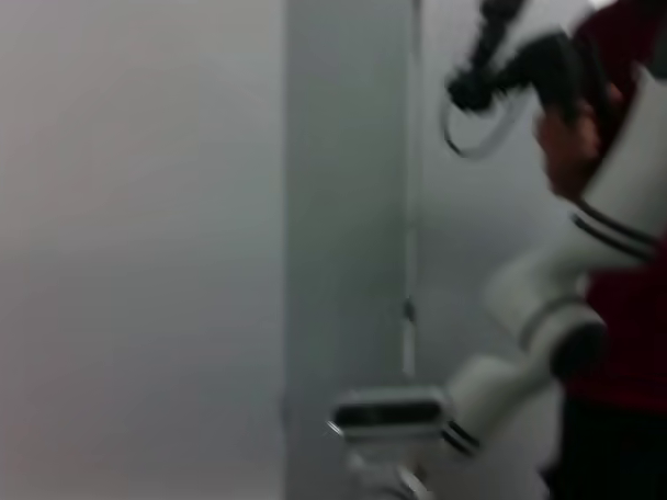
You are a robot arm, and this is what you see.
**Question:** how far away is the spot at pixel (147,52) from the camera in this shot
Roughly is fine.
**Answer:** approx. 854 mm

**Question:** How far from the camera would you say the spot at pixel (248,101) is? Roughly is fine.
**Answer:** approx. 876 mm

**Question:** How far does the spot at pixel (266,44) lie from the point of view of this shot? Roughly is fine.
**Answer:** approx. 875 mm

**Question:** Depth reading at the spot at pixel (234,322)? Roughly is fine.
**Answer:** approx. 892 mm

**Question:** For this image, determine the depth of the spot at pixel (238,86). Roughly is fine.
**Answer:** approx. 873 mm

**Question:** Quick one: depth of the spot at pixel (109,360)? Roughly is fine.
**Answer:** approx. 874 mm

